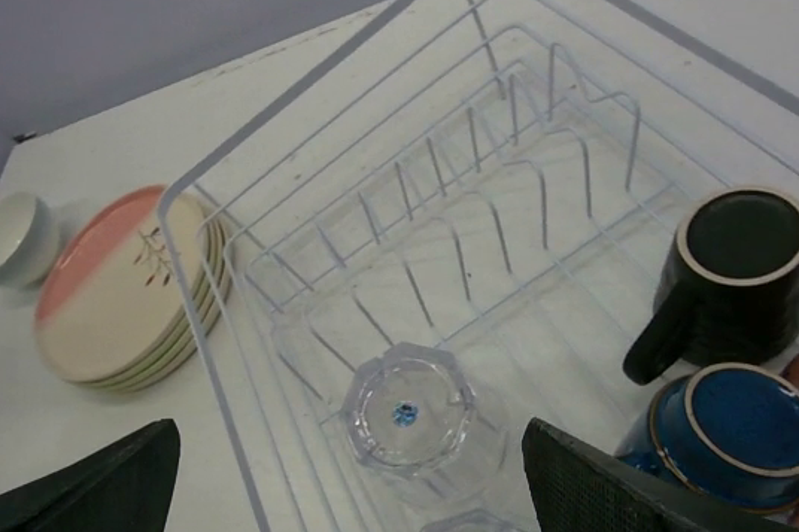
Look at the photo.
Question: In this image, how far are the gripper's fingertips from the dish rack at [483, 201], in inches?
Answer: 12.9 inches

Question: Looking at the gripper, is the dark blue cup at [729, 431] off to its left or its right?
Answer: right

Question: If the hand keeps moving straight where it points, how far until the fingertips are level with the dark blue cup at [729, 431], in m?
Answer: 0.035 meters

